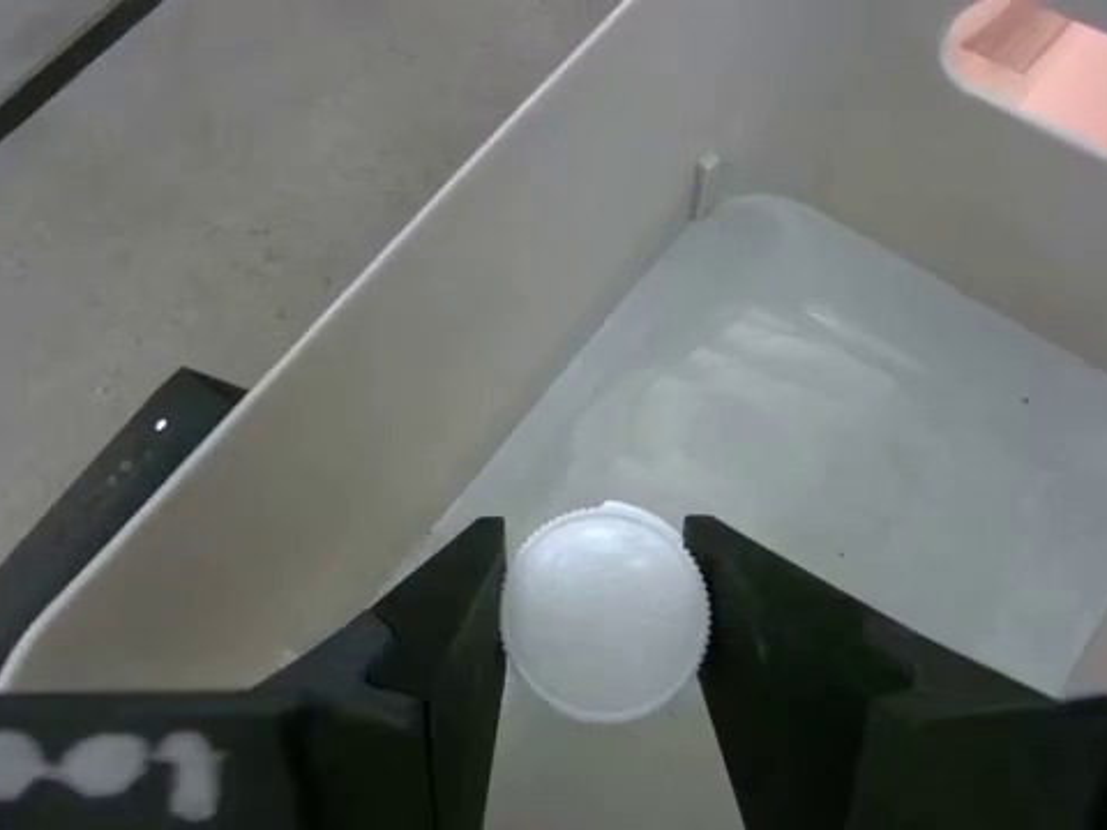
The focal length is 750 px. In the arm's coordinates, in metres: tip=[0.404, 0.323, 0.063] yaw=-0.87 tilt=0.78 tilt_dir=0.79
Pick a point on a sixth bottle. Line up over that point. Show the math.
Sixth bottle: pixel (607, 612)
Spot straight below the gripper: (605, 552)
Offset right in the image ~ 0.000 m
Offset up in the image ~ -0.012 m
Image right, in the arm's axes = (cos(yaw), sin(yaw)) = (cos(-0.87), sin(-0.87)) = (0.645, -0.764)
Image up, in the arm's axes = (-sin(yaw), cos(yaw)) = (0.764, 0.645)
Move = offset right * image right + offset up * image up = 0.000 * (0.645, -0.764) + (-0.012) * (0.764, 0.645) = (-0.009, -0.008) m
New position = tip + move = (0.404, 0.323) + (-0.009, -0.008) = (0.395, 0.315) m
Length of the move = sqrt((-0.009)**2 + (-0.008)**2) = 0.012 m
Already lined up (within 0.02 m)? 0.012 < 0.02, so yes
